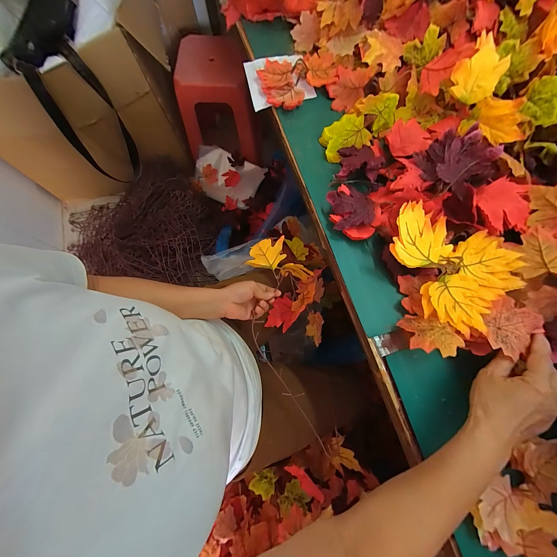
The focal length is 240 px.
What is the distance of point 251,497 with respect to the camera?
686 millimetres

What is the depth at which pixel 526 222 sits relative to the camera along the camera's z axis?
37.9 cm

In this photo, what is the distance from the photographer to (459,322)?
33.5 centimetres

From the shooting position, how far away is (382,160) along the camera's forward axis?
42.3 cm

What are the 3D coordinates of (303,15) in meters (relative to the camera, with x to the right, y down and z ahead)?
(0.056, -0.598, 0.539)

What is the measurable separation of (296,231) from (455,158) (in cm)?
43.0

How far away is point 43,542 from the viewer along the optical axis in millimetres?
137

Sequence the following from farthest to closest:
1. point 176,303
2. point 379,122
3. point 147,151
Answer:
point 147,151
point 379,122
point 176,303

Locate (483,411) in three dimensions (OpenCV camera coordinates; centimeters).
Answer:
(24.8, 16.1, 28.6)

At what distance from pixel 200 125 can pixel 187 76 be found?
2.183ft

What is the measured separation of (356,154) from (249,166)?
32.36 inches

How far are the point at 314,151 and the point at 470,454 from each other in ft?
1.736

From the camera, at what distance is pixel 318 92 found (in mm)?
519

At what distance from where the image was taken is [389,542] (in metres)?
0.241

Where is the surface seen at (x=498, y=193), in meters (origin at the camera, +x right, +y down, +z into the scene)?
(0.354, -0.137, 0.381)

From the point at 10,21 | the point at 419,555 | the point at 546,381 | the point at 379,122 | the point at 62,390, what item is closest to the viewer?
the point at 62,390

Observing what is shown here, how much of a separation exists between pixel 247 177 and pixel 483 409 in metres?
1.136

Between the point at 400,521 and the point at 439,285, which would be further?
the point at 439,285

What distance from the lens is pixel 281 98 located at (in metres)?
0.505

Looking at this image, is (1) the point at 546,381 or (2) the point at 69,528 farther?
(1) the point at 546,381

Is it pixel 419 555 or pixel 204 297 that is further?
pixel 204 297

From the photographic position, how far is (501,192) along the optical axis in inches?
14.96

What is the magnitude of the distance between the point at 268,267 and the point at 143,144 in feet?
3.501
